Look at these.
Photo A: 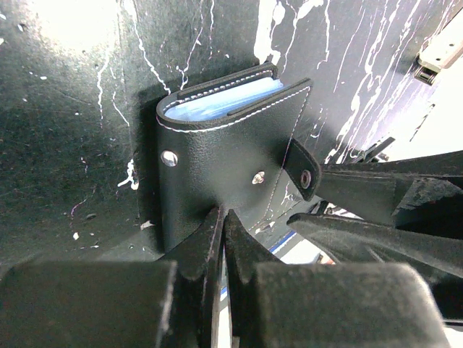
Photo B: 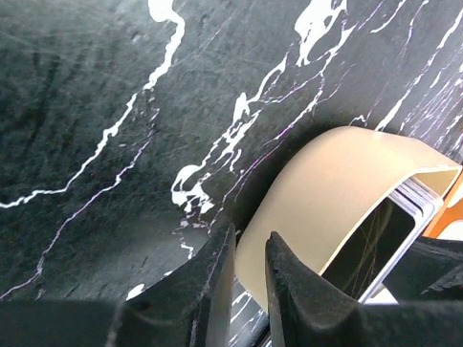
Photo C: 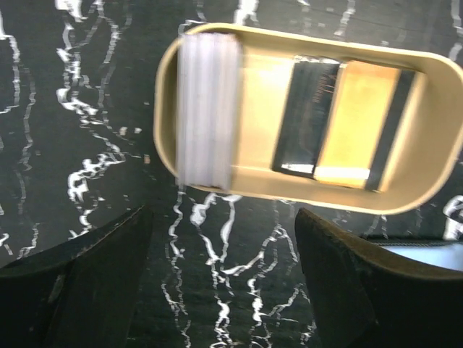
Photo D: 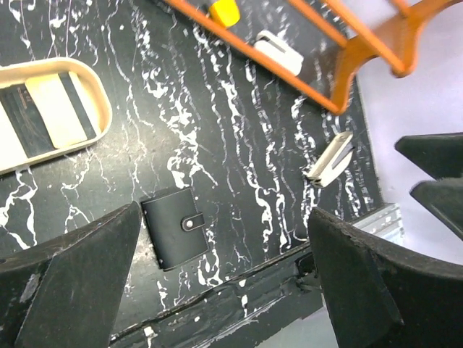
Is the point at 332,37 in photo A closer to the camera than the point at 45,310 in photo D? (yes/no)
no

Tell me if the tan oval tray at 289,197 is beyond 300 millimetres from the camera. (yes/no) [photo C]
no

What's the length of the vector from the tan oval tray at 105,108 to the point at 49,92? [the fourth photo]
66 millimetres

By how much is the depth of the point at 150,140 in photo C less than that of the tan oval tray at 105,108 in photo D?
128 millimetres

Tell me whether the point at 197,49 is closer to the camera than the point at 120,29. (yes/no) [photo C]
yes

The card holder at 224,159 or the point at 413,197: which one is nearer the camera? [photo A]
the card holder at 224,159

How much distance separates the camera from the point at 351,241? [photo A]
134 millimetres

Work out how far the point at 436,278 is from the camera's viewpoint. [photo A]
136 millimetres

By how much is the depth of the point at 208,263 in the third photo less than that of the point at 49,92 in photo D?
74 millimetres

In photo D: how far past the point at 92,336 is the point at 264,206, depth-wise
419 millimetres

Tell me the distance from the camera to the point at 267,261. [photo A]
78 millimetres

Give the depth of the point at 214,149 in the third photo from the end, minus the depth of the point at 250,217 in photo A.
-57 millimetres

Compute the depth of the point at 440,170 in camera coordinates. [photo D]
245 millimetres

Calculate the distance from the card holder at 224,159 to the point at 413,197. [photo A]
102 millimetres

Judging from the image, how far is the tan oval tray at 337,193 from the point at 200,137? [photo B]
58 millimetres

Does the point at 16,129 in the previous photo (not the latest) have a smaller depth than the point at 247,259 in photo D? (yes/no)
yes

